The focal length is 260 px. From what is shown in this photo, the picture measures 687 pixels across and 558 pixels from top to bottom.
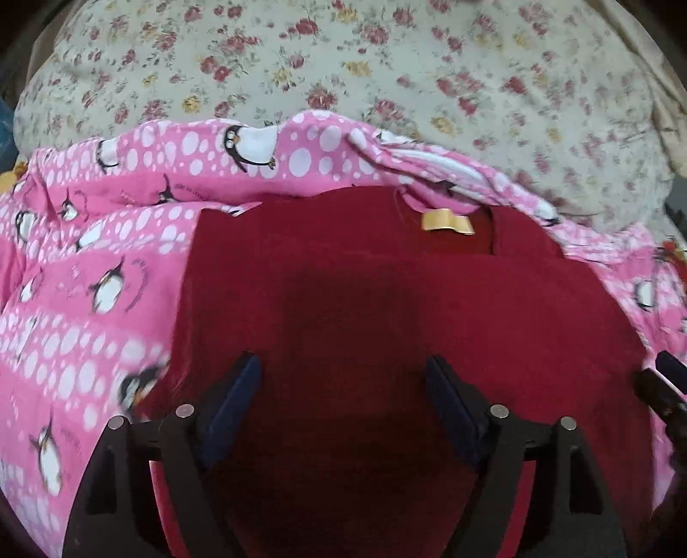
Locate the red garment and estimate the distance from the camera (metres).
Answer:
(387,300), 0.134 metres

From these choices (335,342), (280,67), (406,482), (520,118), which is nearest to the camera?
(406,482)

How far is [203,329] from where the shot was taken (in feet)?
0.378

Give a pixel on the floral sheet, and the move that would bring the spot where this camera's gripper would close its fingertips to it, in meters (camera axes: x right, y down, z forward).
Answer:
(387, 86), offset (0.042, -0.229, 0.068)

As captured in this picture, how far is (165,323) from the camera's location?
0.427ft

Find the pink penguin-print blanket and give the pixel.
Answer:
[86,300]

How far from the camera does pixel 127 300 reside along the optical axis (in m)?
0.134

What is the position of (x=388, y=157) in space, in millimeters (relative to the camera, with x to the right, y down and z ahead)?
(37, -109, 201)

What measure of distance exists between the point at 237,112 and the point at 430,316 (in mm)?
242

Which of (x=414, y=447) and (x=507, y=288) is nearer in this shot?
(x=414, y=447)

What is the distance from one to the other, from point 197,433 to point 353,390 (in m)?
0.069

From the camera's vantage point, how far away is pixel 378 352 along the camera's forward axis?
12.0 cm

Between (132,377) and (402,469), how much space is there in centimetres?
14.0

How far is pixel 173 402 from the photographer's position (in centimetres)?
8.9

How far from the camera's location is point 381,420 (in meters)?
0.104

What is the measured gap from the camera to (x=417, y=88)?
20.0cm

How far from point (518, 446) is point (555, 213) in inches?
11.58

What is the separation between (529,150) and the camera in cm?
21.4

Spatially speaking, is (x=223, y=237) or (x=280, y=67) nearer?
(x=223, y=237)

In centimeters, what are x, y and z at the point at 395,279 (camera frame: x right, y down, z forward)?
(2.7, -0.5, 14.0)
